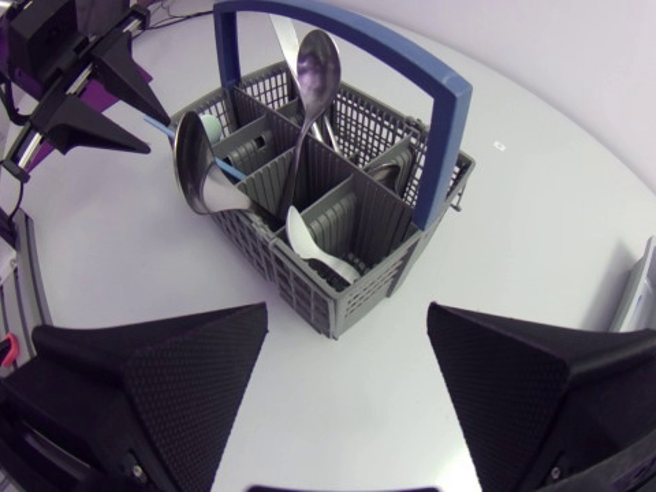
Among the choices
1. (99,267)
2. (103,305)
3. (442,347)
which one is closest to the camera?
(442,347)

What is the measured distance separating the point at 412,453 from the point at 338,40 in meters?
0.70

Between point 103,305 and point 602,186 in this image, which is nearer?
point 103,305

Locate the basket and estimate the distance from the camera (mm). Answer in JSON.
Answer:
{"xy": [335, 205], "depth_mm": 210}

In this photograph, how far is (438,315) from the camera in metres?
0.10

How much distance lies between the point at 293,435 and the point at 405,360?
116 millimetres

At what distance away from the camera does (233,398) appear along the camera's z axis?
0.272ft

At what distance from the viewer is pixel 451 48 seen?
57.8cm

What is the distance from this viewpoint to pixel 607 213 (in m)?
0.34

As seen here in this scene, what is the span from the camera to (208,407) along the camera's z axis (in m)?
0.07

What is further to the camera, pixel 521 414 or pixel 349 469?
pixel 349 469

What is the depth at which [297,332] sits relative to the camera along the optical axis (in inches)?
10.44

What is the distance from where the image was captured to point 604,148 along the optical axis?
42.1 centimetres

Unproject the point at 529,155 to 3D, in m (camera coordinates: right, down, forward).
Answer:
(0.307, -0.137, 0.389)

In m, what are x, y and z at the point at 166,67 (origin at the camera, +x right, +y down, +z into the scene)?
(-0.357, -0.374, 0.520)

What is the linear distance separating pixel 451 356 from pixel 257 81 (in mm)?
292

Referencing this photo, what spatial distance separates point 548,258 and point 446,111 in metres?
0.29

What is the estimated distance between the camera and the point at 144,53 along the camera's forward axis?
0.58m
